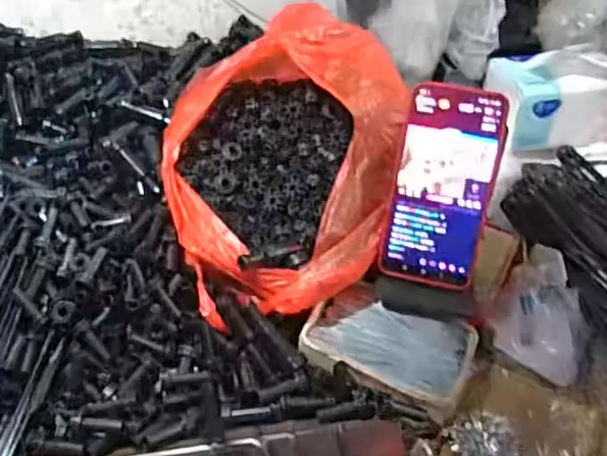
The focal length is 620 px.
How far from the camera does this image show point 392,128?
1.825ft

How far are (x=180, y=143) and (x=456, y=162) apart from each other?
0.795 feet

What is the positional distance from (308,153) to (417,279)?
0.504 feet

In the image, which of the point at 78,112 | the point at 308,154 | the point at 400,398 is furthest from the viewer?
the point at 78,112

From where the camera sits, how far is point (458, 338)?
1.776ft

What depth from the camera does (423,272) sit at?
0.54 metres

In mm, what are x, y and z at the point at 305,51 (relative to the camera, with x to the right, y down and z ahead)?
(0, -160, 551)

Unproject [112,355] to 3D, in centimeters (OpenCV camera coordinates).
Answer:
(-15.9, 10.4, 51.5)

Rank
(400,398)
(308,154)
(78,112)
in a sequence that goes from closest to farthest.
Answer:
(400,398) < (308,154) < (78,112)

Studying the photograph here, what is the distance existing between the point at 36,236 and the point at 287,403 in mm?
268

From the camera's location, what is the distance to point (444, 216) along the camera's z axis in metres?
0.53

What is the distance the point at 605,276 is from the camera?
1.947 ft

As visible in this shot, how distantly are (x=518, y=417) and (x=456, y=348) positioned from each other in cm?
6.8

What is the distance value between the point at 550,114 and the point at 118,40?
20.80 inches

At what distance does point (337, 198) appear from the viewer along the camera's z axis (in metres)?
0.53

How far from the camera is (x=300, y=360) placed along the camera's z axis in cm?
52.3

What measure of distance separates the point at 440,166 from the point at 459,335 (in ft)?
0.46

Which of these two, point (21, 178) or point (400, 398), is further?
point (21, 178)

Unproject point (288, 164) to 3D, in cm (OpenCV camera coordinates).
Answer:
(-1.7, -6.2, 59.6)

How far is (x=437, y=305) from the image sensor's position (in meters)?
0.55

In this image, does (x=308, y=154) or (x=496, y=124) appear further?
(x=308, y=154)

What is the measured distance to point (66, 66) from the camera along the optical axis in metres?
0.73

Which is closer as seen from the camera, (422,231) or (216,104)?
(422,231)
